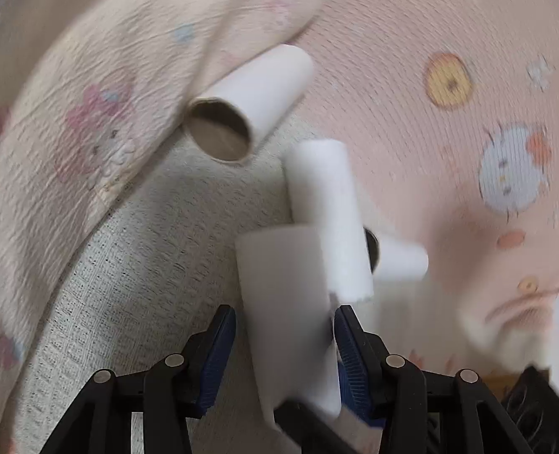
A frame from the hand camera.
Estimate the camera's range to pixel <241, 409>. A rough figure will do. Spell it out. Thirteen centimetres.
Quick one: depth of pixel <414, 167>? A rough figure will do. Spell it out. Twenty-seven centimetres.
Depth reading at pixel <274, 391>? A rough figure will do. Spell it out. Eleven centimetres.
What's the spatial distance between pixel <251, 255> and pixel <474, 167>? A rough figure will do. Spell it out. Thirty-one centimetres.
